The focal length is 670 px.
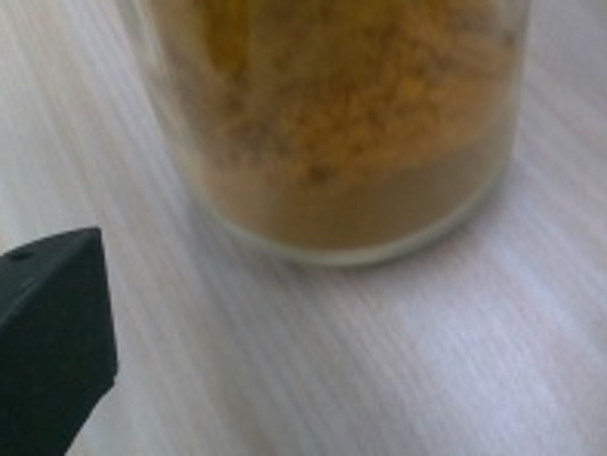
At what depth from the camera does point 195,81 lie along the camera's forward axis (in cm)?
10.3

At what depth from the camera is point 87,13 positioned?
17.8cm

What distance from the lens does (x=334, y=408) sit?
12.6cm

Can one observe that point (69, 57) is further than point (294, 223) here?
Yes

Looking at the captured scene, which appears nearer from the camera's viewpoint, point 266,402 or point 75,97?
point 266,402

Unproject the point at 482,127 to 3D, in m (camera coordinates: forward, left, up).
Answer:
(0.114, -0.031, 0.018)

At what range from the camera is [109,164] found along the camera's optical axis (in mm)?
156

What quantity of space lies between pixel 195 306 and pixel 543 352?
6.9 cm

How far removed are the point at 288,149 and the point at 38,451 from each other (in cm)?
5.4

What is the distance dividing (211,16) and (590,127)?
0.094m

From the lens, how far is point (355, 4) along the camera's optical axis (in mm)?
88

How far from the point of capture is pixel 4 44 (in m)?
0.176

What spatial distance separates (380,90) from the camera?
0.099 metres

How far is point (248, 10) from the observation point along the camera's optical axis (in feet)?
0.293

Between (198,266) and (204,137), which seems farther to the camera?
(198,266)

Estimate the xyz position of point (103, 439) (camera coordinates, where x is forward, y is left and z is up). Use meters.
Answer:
(0.128, 0.036, -0.039)

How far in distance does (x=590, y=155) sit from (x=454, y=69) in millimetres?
58
